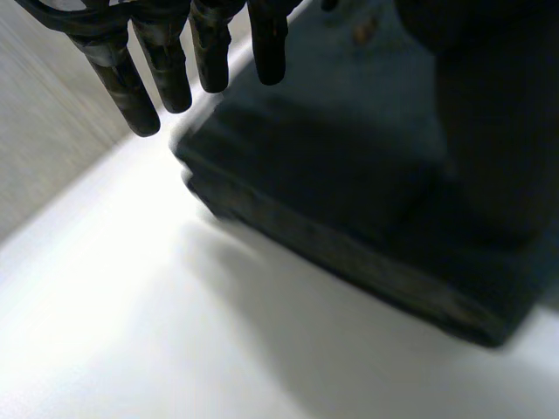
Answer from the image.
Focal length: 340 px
Prompt: is the surface at (518, 393) further away than 2.3 in from cam
Response: Yes.

Prompt: Which is further into the scene, the surface at (87, 218) or the surface at (37, 405)?
Response: The surface at (87, 218).

Prompt: the depth at the surface at (157, 256)? Answer in inches.
Response: Approx. 10.2 in.

Prompt: distance camera the surface at (81, 238)
Answer in inches.
Response: Approx. 14.2 in.

Prompt: Is the surface at (137, 182) more in the foreground than the surface at (101, 394)?
Response: No.

Prompt: Checking: how far is the surface at (101, 394) from the surface at (137, 182)? Answer in inches.
Response: Approx. 10.1 in.

